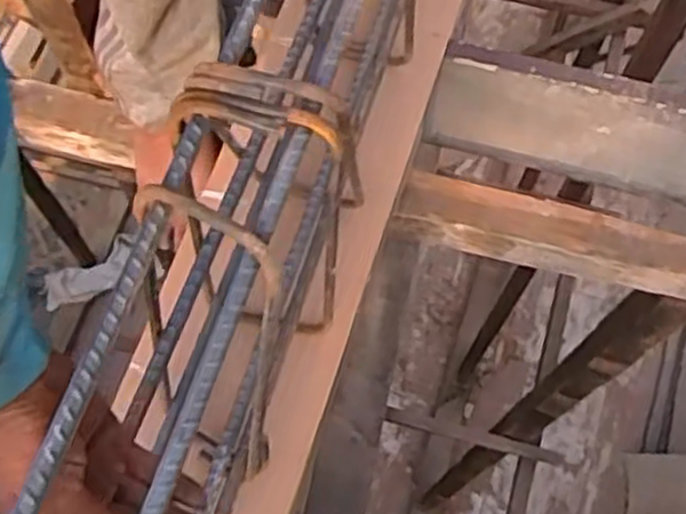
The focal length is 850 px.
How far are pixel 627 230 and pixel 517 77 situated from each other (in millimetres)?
187

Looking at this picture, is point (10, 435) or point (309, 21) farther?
point (309, 21)

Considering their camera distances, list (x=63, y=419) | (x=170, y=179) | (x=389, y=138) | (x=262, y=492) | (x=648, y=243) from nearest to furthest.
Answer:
1. (x=63, y=419)
2. (x=170, y=179)
3. (x=262, y=492)
4. (x=389, y=138)
5. (x=648, y=243)

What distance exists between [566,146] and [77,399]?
1.976 ft

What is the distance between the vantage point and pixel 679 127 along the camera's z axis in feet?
2.499

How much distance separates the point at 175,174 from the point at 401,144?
0.313 m

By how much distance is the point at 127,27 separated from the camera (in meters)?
0.678

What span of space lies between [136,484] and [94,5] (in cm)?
47.7

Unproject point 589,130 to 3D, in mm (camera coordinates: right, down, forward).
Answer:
(240, -123, 823)

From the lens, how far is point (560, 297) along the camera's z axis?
1.895 metres

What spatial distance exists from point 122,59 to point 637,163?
50.3cm

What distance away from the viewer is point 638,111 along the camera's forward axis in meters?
0.755

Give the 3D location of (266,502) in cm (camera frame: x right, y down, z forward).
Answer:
(-5.6, 18.1, 62.2)

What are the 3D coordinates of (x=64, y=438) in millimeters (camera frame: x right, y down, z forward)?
(-128, 84, 391)

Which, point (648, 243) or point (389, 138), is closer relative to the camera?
point (389, 138)

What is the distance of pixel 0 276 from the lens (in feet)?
1.267

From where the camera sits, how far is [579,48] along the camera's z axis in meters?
2.320

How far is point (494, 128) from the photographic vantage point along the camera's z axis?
85.1cm

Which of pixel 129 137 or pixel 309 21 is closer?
pixel 309 21

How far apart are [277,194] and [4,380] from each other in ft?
0.523

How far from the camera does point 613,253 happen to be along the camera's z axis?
0.798m

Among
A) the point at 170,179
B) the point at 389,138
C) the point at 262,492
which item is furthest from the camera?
the point at 389,138

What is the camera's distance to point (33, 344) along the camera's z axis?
0.413 m
